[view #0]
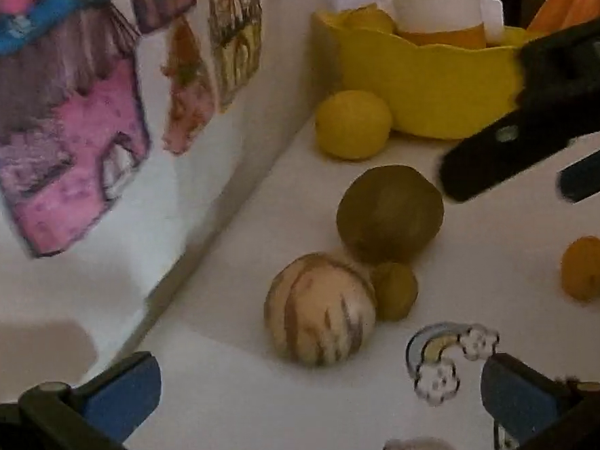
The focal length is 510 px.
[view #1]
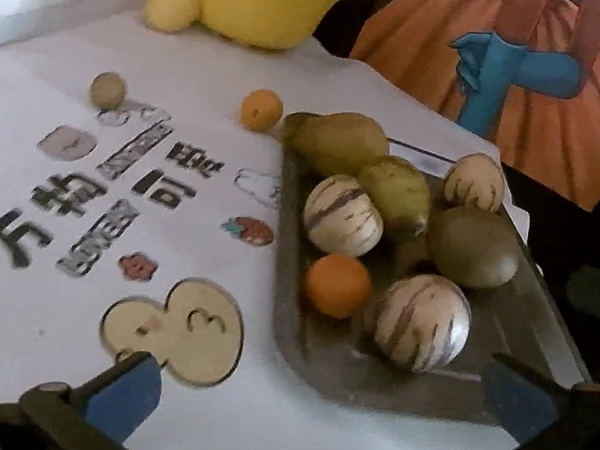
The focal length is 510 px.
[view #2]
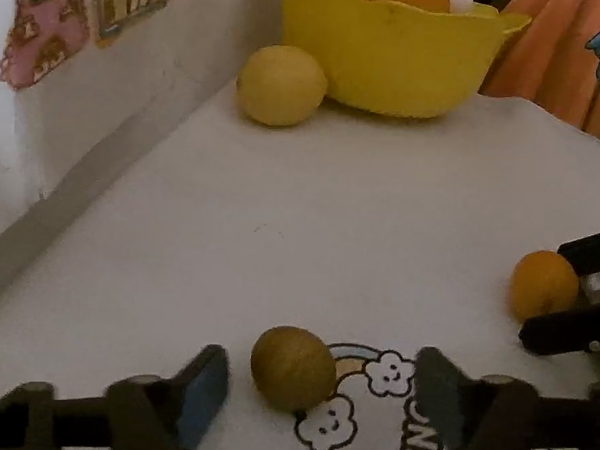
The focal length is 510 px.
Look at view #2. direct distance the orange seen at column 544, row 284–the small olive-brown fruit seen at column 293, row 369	12.3 centimetres
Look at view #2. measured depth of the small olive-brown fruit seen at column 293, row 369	15.2 centimetres
